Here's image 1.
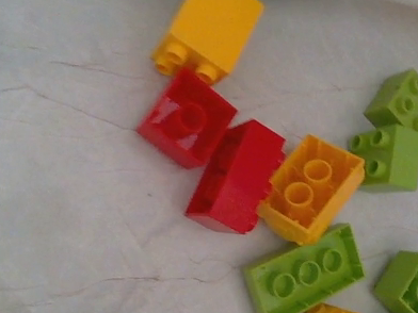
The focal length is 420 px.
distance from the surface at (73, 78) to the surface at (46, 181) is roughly 5 centimetres
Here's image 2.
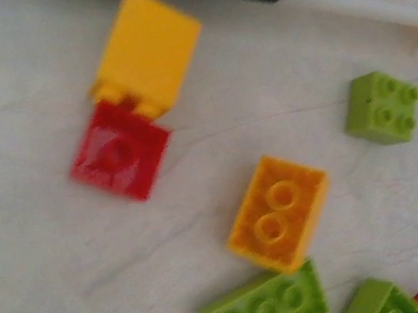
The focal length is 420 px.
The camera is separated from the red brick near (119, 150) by 17 centimetres.
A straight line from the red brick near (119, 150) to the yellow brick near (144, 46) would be 4 centimetres long.
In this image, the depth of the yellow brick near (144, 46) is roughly 16 centimetres.
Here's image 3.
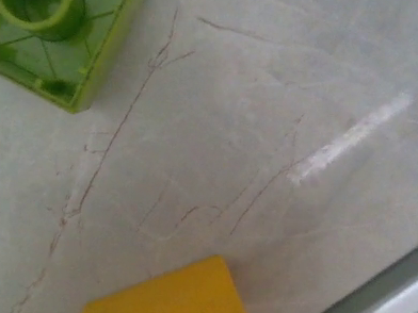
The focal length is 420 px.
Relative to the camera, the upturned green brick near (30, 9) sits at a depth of 9 centimetres.
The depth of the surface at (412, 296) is 11 centimetres.
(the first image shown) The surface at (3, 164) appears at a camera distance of 17 centimetres.
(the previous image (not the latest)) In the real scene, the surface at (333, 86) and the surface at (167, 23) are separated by 11 centimetres, point to point.
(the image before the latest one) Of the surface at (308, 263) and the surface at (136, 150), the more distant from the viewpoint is the surface at (308, 263).
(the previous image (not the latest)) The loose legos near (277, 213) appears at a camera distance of 19 centimetres.
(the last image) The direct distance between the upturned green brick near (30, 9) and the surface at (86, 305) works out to 7 centimetres.
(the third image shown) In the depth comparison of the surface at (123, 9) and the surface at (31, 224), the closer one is the surface at (123, 9).
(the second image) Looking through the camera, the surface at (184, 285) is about 19 centimetres away.
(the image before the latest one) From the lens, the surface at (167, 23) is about 17 centimetres away.
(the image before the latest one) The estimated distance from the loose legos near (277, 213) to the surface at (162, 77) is 8 centimetres.
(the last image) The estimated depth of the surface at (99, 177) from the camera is 10 centimetres.
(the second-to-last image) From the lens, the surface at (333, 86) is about 24 centimetres away.
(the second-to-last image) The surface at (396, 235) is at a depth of 25 centimetres.
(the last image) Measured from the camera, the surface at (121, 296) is 10 centimetres away.
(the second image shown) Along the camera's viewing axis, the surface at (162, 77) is 17 centimetres out.
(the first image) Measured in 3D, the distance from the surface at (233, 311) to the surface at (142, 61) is 13 centimetres.
